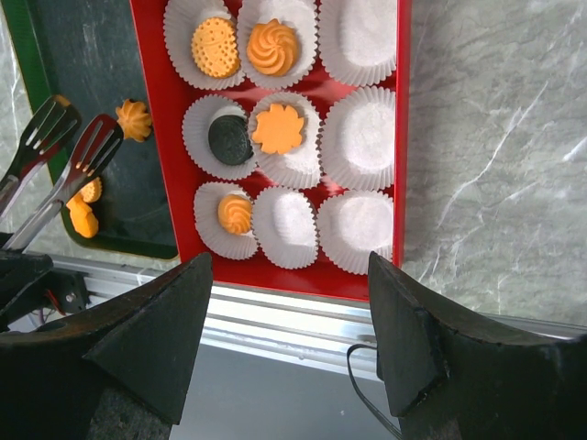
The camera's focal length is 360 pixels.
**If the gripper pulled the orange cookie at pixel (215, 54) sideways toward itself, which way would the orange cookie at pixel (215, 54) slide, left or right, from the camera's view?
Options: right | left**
right

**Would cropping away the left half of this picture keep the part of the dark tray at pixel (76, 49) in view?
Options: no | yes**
no

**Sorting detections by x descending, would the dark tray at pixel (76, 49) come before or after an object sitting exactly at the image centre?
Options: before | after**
after

